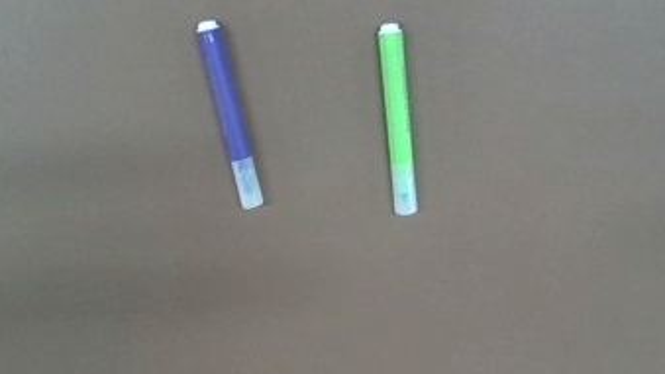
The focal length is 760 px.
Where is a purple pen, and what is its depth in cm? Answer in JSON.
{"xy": [210, 32], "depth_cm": 51.4}
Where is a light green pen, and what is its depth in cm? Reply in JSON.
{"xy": [389, 36], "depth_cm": 51.0}
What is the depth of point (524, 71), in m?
0.521
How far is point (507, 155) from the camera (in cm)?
53.3
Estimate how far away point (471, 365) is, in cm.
56.4
